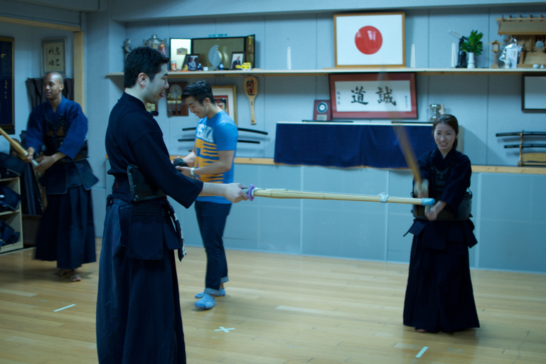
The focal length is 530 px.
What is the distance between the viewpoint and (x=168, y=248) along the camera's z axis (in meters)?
2.20

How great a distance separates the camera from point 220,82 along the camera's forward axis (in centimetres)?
602

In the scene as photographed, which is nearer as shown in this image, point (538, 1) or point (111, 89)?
point (538, 1)

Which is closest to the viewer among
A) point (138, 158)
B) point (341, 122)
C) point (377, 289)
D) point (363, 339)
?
point (138, 158)

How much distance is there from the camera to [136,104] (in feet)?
7.22

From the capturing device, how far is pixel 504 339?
318 cm

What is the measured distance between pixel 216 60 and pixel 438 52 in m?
2.33

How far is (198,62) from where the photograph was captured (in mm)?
5910

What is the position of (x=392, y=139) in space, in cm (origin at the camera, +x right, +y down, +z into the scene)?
(114, -40, 506)

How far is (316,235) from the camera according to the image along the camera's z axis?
545 centimetres

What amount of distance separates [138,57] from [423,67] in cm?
377

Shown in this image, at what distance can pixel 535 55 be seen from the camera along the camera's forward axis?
4.89 metres

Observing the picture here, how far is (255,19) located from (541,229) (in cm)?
357

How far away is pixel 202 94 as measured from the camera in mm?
3504

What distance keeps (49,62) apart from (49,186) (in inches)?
105

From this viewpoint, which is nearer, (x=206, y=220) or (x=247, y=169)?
(x=206, y=220)

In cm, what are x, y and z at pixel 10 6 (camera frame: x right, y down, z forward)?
(-264, -177, 533)

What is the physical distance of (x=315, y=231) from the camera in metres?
5.44

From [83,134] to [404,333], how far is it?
2.91m

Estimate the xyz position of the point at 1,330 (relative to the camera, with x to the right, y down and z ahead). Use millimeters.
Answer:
(-1672, 914, 3275)

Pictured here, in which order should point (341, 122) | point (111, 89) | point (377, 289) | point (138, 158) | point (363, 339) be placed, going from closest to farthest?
point (138, 158) → point (363, 339) → point (377, 289) → point (341, 122) → point (111, 89)

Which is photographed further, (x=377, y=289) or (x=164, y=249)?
(x=377, y=289)

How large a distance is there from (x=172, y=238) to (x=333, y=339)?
142 centimetres
